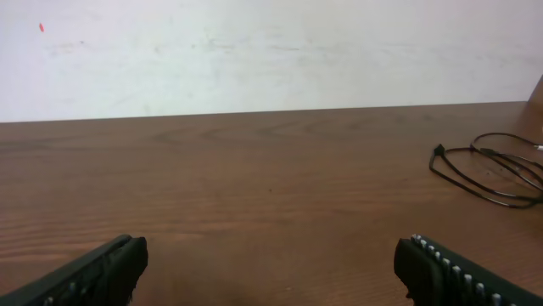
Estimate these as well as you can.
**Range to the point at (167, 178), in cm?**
39.8 centimetres

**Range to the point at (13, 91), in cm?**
48.5 centimetres

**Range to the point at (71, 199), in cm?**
34.6 centimetres

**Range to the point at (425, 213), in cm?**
37.4 centimetres

